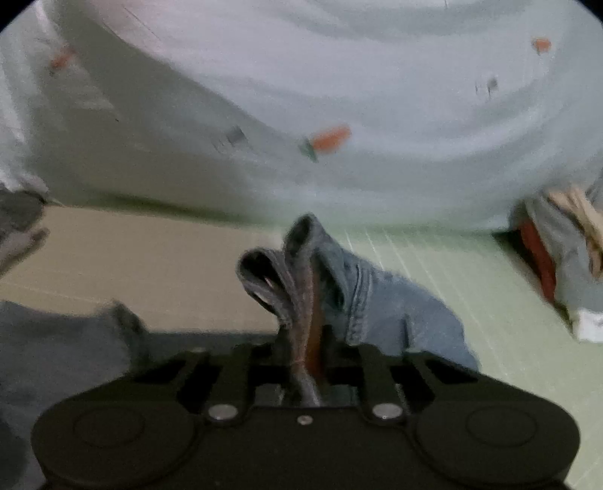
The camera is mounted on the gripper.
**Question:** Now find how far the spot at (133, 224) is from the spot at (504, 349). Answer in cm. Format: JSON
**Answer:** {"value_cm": 59.6}

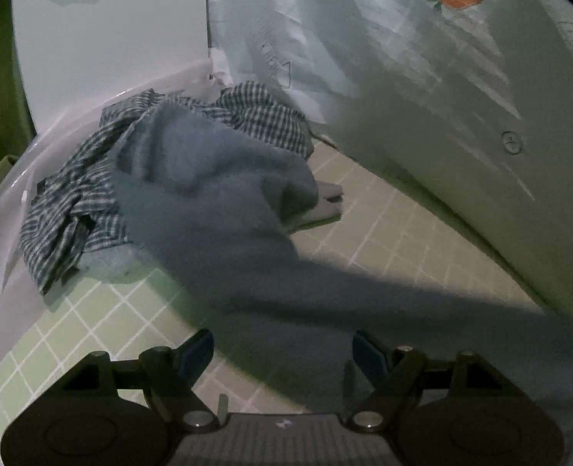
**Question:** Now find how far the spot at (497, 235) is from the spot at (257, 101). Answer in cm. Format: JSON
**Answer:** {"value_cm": 41.0}

